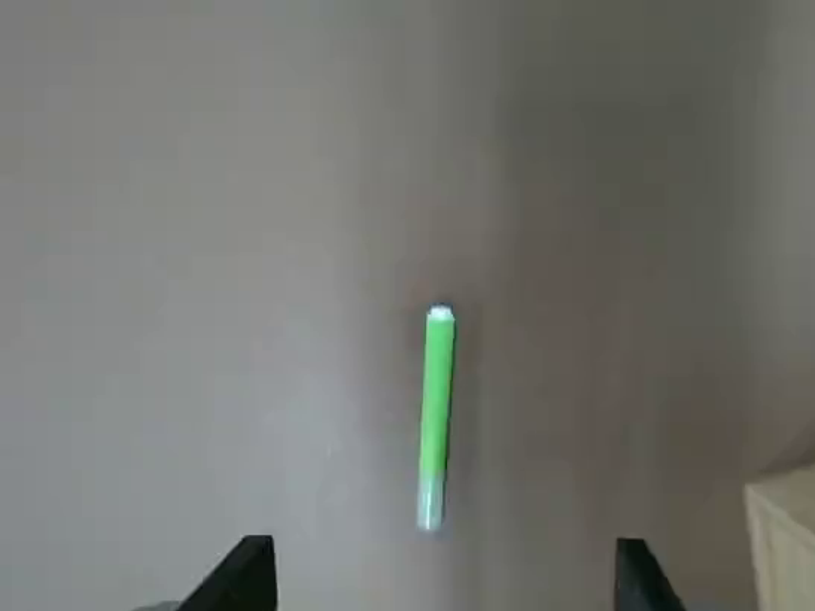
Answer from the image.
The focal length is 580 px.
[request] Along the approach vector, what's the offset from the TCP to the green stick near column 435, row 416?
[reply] About 18.3 centimetres along the axis.
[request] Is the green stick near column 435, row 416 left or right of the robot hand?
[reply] The green stick near column 435, row 416? left.
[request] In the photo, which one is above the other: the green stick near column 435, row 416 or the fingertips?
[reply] The green stick near column 435, row 416 appears above the fingertips in the photo.
